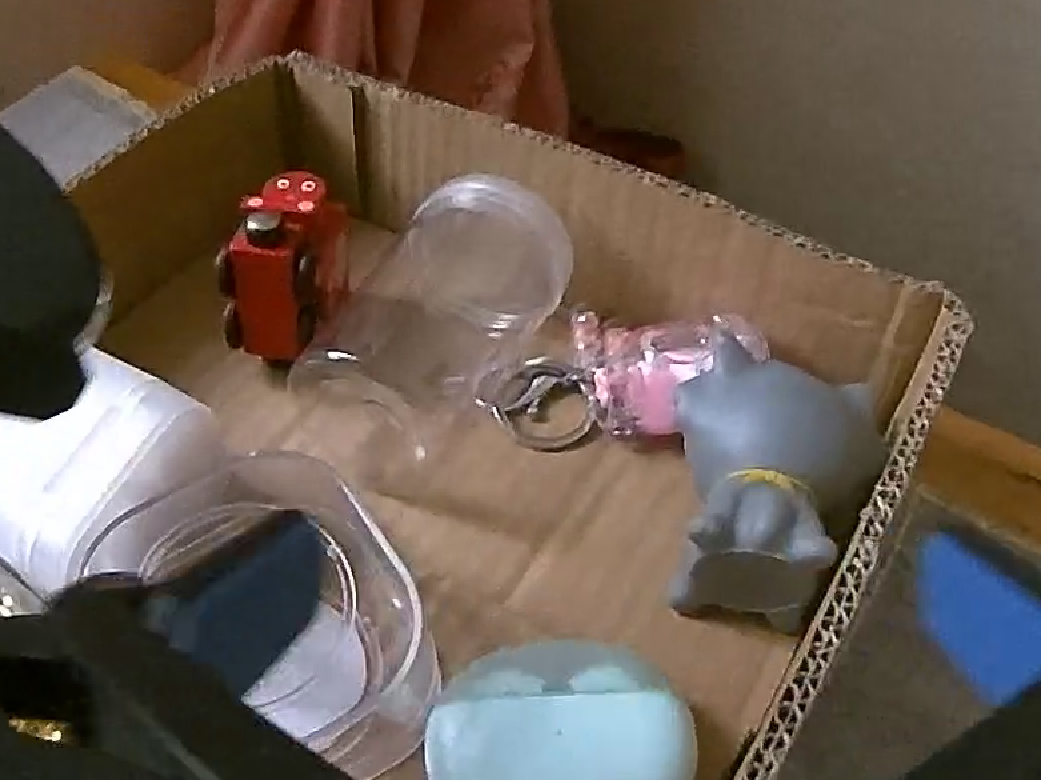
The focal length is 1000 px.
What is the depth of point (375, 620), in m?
0.201
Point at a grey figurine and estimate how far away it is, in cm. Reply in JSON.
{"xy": [768, 464], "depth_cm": 24.5}
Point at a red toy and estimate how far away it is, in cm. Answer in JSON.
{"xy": [281, 264], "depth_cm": 27.3}
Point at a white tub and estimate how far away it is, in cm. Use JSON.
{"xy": [61, 464], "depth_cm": 21.1}
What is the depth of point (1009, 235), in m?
0.810
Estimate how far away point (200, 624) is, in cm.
9.8
